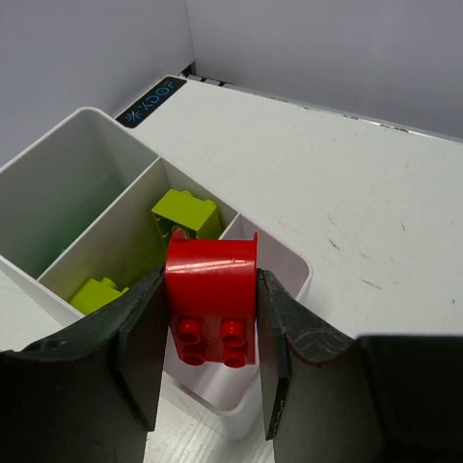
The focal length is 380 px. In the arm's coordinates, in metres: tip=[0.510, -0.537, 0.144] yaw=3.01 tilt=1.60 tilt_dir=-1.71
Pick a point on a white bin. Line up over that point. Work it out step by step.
White bin: at (70, 121)
Going straight down, the gripper lands at: (213, 277)
Error right in the picture ≈ -0.081 m
Error up in the picture ≈ 0.098 m
Picture right, in the arm's axes = (cos(yaw), sin(yaw)) = (cos(3.01), sin(3.01)) = (-0.991, 0.131)
Picture up, in the arm's axes = (-sin(yaw), cos(yaw)) = (-0.131, -0.991)
Move = error right × picture right + error up × picture up = -0.081 × (-0.991, 0.131) + 0.098 × (-0.131, -0.991) = (0.067, -0.108) m
New position = tip + move = (0.510, -0.537) + (0.067, -0.108) = (0.577, -0.645) m
Length of the move = √(0.067² + (-0.108)²) = 0.127 m
Lined up to begin with (within 0.02 m)? 0.127 ≥ 0.02, so no
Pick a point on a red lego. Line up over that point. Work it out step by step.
Red lego: at (211, 285)
Going straight down, the gripper lands at: (213, 277)
Error right in the picture ≈ 0.002 m
Error up in the picture ≈ -0.014 m
Picture right, in the arm's axes = (cos(yaw), sin(yaw)) = (cos(3.01), sin(3.01)) = (-0.991, 0.131)
Picture up, in the arm's axes = (-sin(yaw), cos(yaw)) = (-0.131, -0.991)
Move = error right × picture right + error up × picture up = 0.002 × (-0.991, 0.131) + (-0.014) × (-0.131, -0.991) = (0.000, 0.014) m
New position = tip + move = (0.510, -0.537) + (0.000, 0.014) = (0.510, -0.523) m
Length of the move = √(0.000² + 0.014²) = 0.014 m
Lined up to begin with (within 0.02 m)? 0.014 < 0.02, so yes
